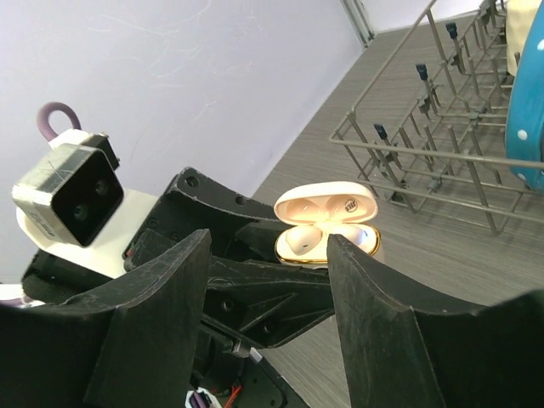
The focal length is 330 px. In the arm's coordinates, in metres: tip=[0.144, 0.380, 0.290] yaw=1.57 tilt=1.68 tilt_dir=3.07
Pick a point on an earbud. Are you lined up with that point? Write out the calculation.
Earbud: pixel (303, 238)
Going straight down, the gripper lands at: (298, 272)
Error right in the image ≈ 0.009 m
Error up in the image ≈ 0.011 m
Image right, in the arm's axes = (cos(yaw), sin(yaw)) = (cos(1.57), sin(1.57)) = (0.001, 1.000)
Image up, in the arm's axes = (-sin(yaw), cos(yaw)) = (-1.000, 0.001)
Move = error right × image right + error up × image up = 0.009 × (0.001, 1.000) + 0.011 × (-1.000, 0.001) = (-0.011, 0.009) m
Goal = tip + move = (0.144, 0.380) + (-0.011, 0.009) = (0.133, 0.389) m
Length of the move = √((-0.011)² + 0.009²) = 0.014 m
Lined up (within 0.02 m)? 0.014 < 0.02, so yes
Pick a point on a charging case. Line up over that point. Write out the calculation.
Charging case: pixel (325, 206)
Going straight down, the gripper lands at: (298, 272)
Error right in the image ≈ 0.024 m
Error up in the image ≈ 0.022 m
Image right, in the arm's axes = (cos(yaw), sin(yaw)) = (cos(1.57), sin(1.57)) = (0.001, 1.000)
Image up, in the arm's axes = (-sin(yaw), cos(yaw)) = (-1.000, 0.001)
Move = error right × image right + error up × image up = 0.024 × (0.001, 1.000) + 0.022 × (-1.000, 0.001) = (-0.022, 0.024) m
Goal = tip + move = (0.144, 0.380) + (-0.022, 0.024) = (0.122, 0.404) m
Length of the move = √((-0.022)² + 0.024²) = 0.033 m
Lined up before moving (within 0.02 m)? 0.033 ≥ 0.02, so no
